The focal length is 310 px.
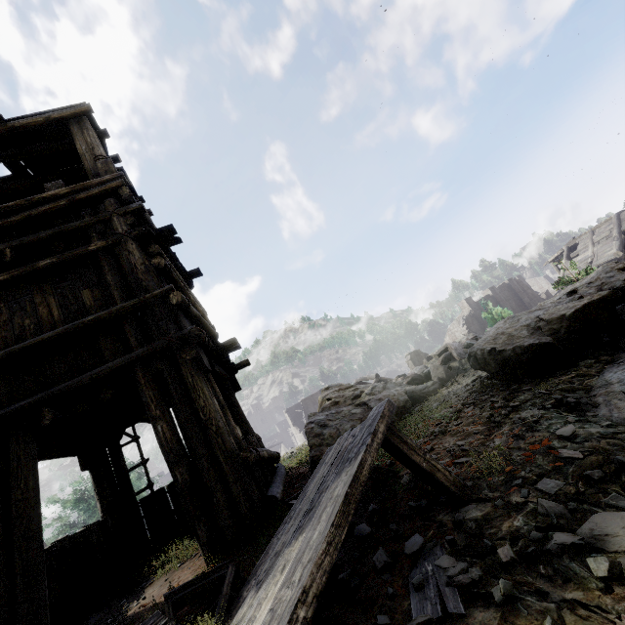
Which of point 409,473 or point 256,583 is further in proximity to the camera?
point 409,473

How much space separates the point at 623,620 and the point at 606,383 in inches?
114

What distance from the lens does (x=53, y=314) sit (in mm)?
4996

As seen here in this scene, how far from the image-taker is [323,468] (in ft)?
9.59

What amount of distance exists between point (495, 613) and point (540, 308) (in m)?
5.12

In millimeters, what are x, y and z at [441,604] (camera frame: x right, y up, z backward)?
(648, -1459, -1564)

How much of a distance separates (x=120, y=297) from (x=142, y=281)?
42cm

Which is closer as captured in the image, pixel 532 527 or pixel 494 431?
pixel 532 527

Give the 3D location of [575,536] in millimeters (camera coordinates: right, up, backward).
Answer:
(1355, -1154, -1609)

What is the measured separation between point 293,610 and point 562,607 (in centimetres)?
118

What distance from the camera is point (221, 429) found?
4512 mm

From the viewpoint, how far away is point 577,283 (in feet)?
21.2

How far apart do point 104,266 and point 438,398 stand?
646 cm

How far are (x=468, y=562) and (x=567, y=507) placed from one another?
685 millimetres

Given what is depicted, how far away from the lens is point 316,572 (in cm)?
161

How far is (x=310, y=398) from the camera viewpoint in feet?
154

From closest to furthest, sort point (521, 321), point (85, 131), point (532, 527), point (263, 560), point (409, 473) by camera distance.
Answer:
point (532, 527) → point (263, 560) → point (409, 473) → point (521, 321) → point (85, 131)

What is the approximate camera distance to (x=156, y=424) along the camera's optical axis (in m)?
4.41

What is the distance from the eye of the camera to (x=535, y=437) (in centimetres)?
259

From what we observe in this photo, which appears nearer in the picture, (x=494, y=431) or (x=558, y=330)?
(x=494, y=431)

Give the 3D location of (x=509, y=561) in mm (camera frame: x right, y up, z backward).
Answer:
(982, -1240, -1560)

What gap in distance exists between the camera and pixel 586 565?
58.6 inches

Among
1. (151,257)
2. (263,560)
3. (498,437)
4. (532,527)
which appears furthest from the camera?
(151,257)
